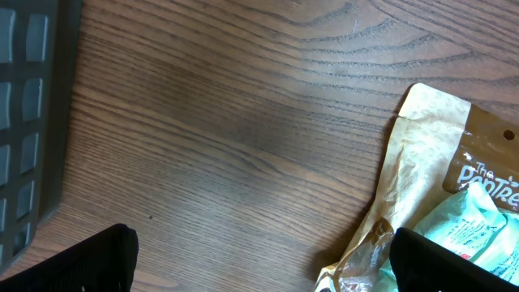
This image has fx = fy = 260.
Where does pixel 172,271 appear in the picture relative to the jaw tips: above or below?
below

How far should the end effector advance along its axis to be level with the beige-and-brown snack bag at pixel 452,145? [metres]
0.101 meters

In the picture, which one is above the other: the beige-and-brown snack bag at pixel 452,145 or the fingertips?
the beige-and-brown snack bag at pixel 452,145

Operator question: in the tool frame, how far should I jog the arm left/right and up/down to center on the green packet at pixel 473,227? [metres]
0.137 meters right and 0.048 meters down

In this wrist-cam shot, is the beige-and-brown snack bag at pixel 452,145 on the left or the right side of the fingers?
right

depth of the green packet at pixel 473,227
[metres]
0.167 meters

